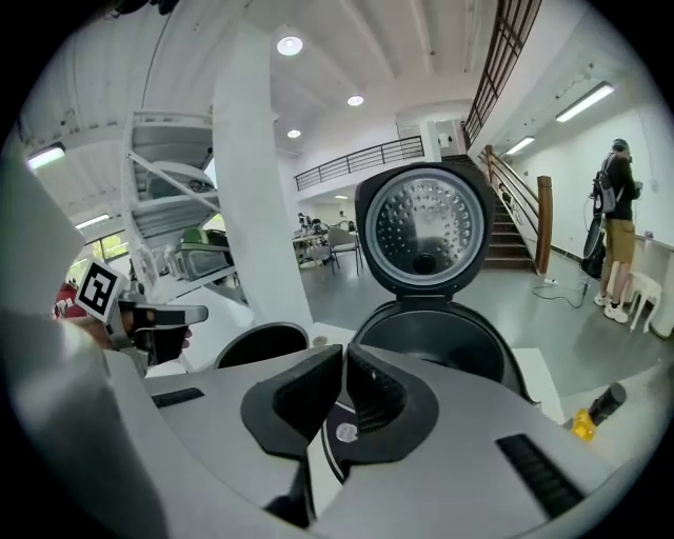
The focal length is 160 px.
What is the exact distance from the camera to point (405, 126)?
4.053m

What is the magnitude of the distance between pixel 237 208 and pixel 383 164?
580.2 cm

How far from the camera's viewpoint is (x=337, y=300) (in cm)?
199.3

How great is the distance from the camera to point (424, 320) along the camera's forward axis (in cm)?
30.1

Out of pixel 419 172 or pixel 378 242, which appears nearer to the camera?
pixel 419 172

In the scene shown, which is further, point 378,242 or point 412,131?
point 412,131

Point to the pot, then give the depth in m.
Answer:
(263, 342), 0.412 m

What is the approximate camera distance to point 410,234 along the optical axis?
0.300 metres

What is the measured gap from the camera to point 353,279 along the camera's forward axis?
246.5cm

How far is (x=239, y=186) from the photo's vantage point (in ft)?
1.823

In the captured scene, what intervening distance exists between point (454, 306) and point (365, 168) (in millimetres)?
6193

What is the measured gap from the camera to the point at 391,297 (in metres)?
1.845

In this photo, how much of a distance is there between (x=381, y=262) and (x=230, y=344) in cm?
44.8

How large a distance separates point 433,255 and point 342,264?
2873 mm

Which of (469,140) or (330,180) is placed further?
(330,180)

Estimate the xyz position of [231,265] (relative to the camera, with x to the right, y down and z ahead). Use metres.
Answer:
(-0.625, -0.012, 0.761)

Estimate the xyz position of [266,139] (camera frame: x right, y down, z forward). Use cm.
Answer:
(-38.9, -63.9, 61.3)

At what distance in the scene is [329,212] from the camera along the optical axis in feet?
21.380
